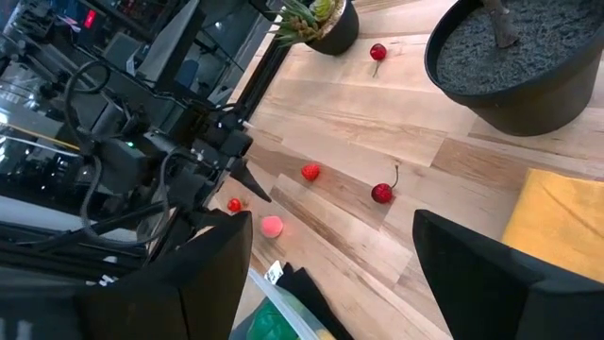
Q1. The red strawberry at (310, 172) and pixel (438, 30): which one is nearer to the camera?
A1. pixel (438, 30)

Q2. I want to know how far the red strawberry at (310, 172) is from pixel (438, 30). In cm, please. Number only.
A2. 24.3

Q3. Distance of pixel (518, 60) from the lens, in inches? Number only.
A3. 8.8

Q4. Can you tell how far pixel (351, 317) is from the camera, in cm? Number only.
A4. 32.1

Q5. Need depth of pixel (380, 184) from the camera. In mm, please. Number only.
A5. 350

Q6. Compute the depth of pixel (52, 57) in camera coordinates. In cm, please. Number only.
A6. 41.4

